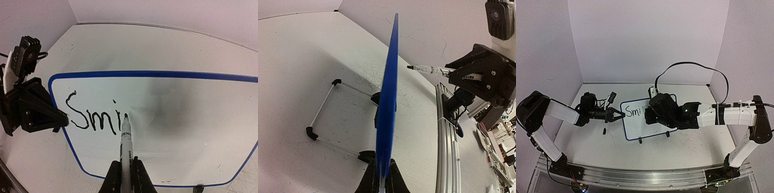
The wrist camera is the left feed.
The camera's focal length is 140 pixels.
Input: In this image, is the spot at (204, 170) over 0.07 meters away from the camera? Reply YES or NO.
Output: YES.
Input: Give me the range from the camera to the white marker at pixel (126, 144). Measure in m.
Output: Close to 0.105 meters.
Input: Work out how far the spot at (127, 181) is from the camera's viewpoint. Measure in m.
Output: 0.068 meters, roughly.
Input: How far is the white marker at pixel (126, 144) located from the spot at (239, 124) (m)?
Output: Close to 0.140 meters.
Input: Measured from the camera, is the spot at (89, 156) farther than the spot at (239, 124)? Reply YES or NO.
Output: YES.
